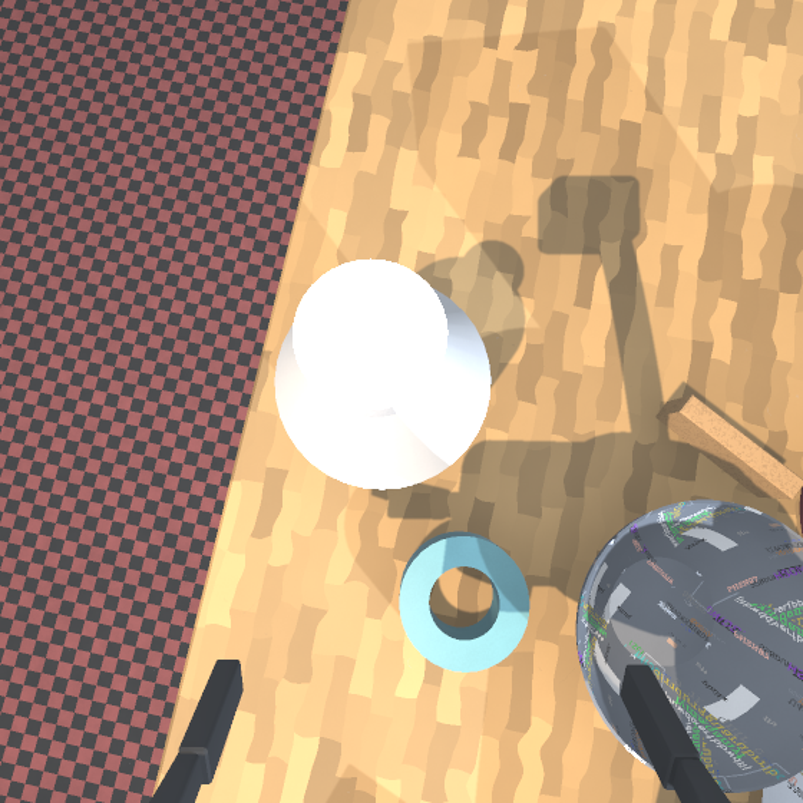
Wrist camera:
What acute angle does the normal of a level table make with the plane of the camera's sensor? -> 82 deg
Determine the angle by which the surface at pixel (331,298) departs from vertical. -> 90 deg
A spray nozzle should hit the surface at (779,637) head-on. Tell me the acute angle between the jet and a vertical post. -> 54 deg
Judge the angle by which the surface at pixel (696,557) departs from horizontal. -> 47 deg
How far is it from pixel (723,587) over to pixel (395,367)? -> 22.9cm
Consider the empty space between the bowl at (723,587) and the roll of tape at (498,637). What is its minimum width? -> 2.2cm
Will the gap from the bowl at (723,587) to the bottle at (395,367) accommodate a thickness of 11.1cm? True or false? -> False
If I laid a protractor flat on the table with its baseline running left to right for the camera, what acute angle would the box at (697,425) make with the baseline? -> 40 deg
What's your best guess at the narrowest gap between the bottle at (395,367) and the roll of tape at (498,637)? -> 3.0cm
